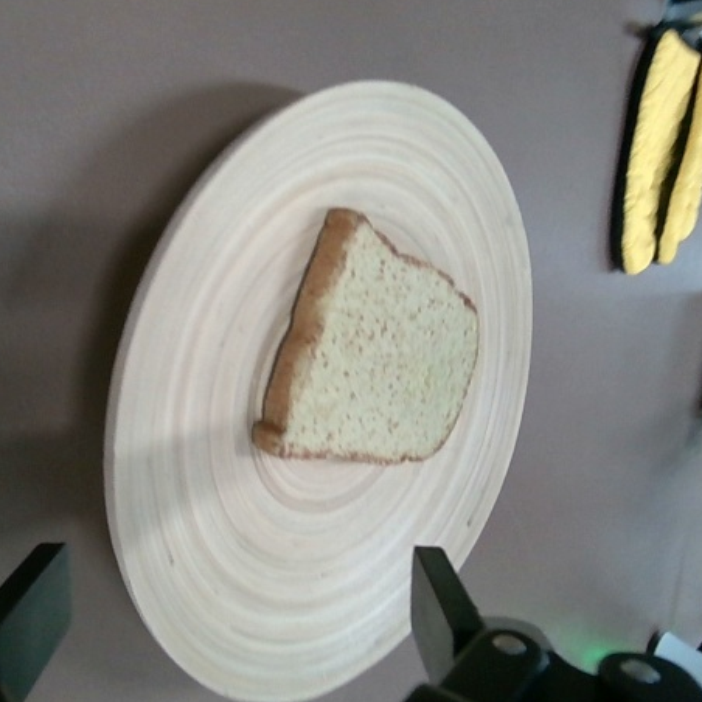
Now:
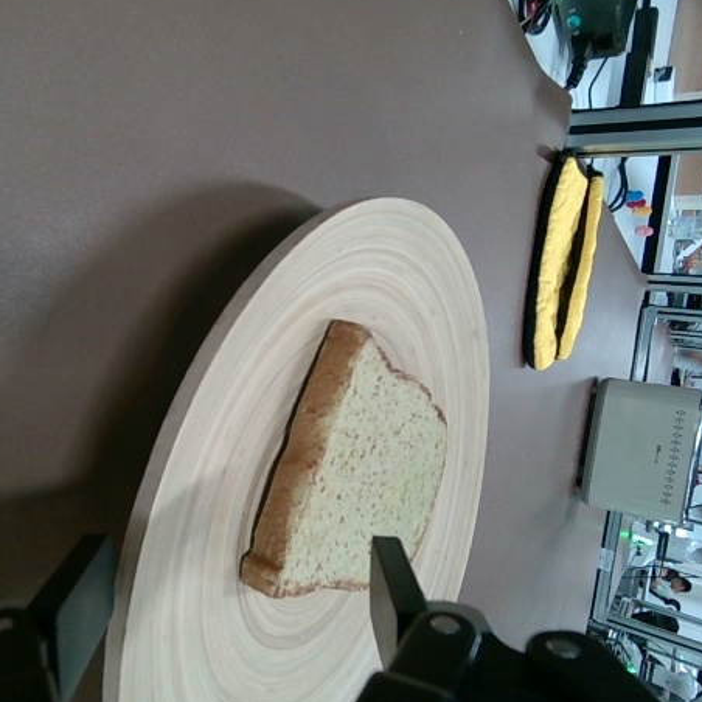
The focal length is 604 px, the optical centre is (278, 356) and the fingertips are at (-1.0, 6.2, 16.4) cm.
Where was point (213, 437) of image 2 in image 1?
[200, 310]
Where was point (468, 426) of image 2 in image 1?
[509, 317]
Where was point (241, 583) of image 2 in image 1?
[254, 446]
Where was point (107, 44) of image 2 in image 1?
out of view
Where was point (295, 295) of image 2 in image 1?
[276, 182]
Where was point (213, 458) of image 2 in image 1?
[205, 331]
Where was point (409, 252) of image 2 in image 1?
[412, 137]
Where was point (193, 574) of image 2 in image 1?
[197, 429]
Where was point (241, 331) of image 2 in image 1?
[208, 212]
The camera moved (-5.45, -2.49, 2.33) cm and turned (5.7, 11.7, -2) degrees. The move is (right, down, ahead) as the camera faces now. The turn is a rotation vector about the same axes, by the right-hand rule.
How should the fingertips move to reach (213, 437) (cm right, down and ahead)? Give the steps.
In image 1: (200, 310)
Lens distortion: small
With the camera's turn undone = (200, 310) rotated by (-5.7, -11.7, 2) degrees = (70, 365)
Disparity in x = 70 - 213 = -143 px
Pixels from centre = 70 - 278 = -208 px
Depth = (focal length · move right - pixels from centre · move ahead) / disparity = (604 · (-5.45) - (-208) · 2.33) / (-143) = (-3291.8 - (-484.64)) / (-143) = -2807.16 / (-143) = 19.6 cm
Right of the camera = (x - centre x) · depth / focal length = (213 - 278) · 19.6 / 604 = -2.1 cm
Down from the camera = (y - centre y) · depth / focal length = (437 - 356) · 19.6 / 604 = 2.6 cm
From the fingertips = (right, down, depth) - fingertips = (-2.1, 2.6, 19.6) - (-1.0, 6.2, 16.4) = (-1.1, -3.6, 3.2) cm
Between the fingers? no
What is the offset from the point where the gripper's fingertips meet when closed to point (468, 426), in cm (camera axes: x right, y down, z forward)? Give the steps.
In image 1: (509, 317)
Lens distortion: small
With the camera's turn undone = (509, 317) rotated by (-5.7, -11.7, 2) degrees = (376, 383)
Disparity in x = 376 - 468 = -92 px
Pixels from centre = 376 - 278 = 98 px
Depth = (focal length · move right - pixels from centre · move ahead) / disparity = (604 · (-5.45) - 98 · 2.33) / (-92) = (-3291.8 - 228.34) / (-92) = -3520.14 / (-92) = 38.3 cm
Right of the camera = (x - centre x) · depth / focal length = (468 - 278) · 38.3 / 604 = 12.0 cm
Down from the camera = (y - centre y) · depth / focal length = (426 - 356) · 38.3 / 604 = 4.4 cm
From the fingertips = (right, down, depth) - fingertips = (12.0, 4.4, 38.3) - (-1.0, 6.2, 16.4) = (13.0, -1.8, 21.9) cm
Between the fingers? no
